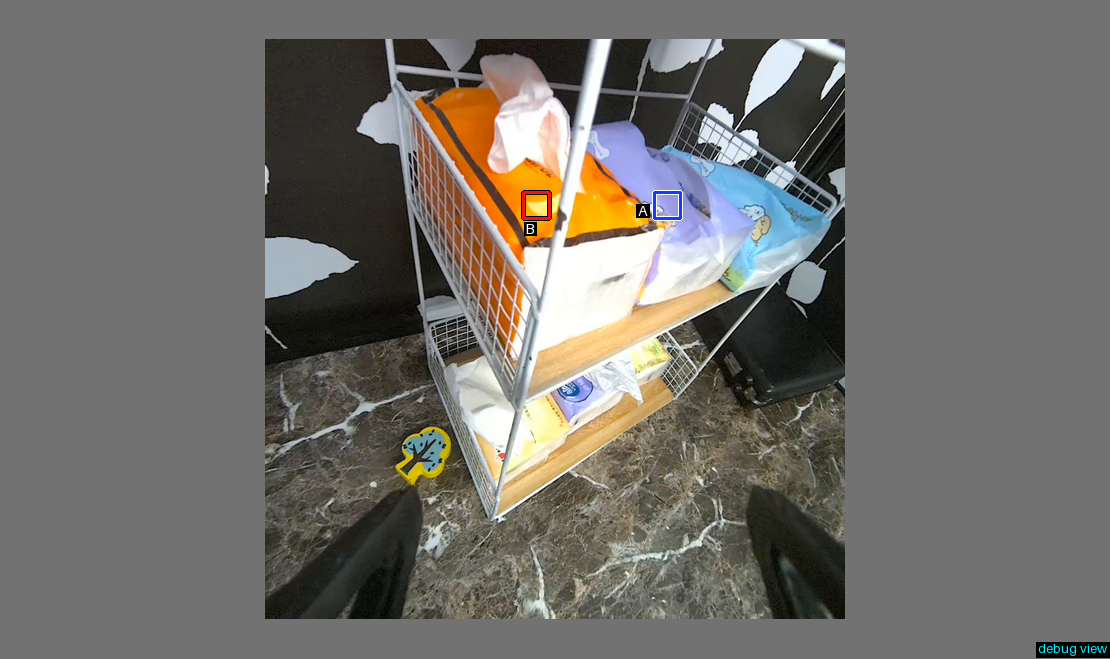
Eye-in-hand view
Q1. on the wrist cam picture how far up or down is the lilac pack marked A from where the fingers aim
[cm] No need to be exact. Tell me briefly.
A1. Approximately 5 cm up.

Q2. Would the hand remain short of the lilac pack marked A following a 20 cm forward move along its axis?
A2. no

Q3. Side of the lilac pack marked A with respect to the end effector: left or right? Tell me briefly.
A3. My answer: right.

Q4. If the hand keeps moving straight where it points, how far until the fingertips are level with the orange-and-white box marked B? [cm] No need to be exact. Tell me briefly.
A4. Approx. 9 cm.

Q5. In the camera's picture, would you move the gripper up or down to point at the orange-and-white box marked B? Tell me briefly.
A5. The gripper should go up.

